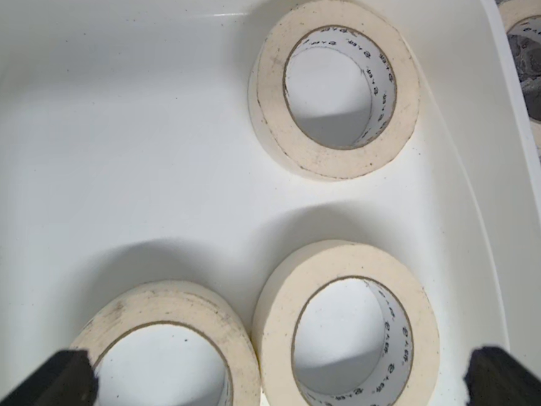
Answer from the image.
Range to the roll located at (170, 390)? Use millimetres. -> About 286 mm
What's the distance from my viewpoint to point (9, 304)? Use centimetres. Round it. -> About 27 cm
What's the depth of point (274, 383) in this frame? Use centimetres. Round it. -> About 26 cm
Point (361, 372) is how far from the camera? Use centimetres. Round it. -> About 31 cm
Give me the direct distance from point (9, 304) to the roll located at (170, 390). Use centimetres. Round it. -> About 11 cm
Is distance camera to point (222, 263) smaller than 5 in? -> No
